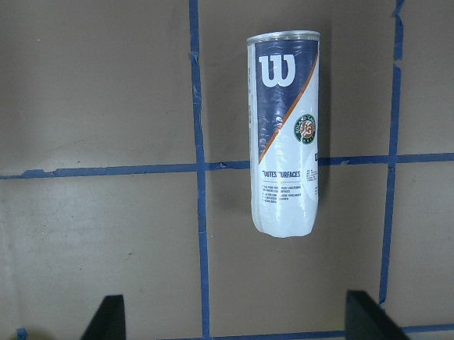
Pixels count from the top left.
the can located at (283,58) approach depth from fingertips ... 210 millimetres
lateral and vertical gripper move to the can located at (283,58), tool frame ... 63 millimetres right, 145 millimetres up
